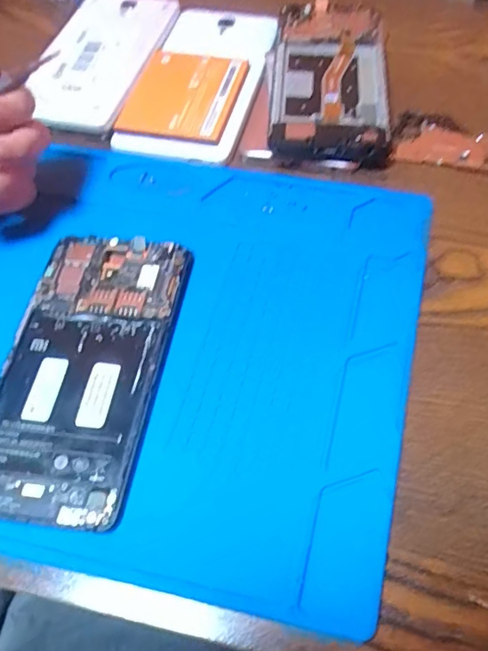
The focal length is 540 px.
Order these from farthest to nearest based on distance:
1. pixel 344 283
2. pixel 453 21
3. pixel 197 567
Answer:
pixel 453 21 → pixel 344 283 → pixel 197 567

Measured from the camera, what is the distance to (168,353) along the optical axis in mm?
259

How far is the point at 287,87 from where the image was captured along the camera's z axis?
34.8 centimetres

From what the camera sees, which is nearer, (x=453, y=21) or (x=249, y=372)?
(x=249, y=372)

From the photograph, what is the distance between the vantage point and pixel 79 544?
0.704 ft

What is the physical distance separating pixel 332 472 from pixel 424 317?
93 millimetres

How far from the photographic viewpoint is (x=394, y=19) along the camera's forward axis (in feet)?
1.305

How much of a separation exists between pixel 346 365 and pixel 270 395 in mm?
38

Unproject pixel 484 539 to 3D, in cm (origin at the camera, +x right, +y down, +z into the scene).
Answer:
(9.6, 8.6, 20.2)

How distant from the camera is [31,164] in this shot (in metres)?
0.287

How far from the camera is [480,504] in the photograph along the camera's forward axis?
0.209m

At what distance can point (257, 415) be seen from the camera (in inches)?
9.50

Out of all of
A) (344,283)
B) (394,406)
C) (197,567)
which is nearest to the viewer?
(197,567)

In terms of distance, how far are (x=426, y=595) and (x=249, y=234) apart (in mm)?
198

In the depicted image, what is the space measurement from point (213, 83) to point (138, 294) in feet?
0.552

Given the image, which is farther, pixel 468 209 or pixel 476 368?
pixel 468 209

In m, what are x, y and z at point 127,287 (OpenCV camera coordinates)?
(-0.058, -0.018, 0.277)

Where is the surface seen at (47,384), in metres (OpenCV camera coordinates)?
(-0.090, 0.028, 0.254)

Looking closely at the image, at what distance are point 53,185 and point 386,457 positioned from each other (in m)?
0.246

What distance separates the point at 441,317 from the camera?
0.260m

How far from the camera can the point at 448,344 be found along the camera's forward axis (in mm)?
252

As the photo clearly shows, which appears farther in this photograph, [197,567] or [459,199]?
[459,199]

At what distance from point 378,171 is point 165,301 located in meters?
0.149
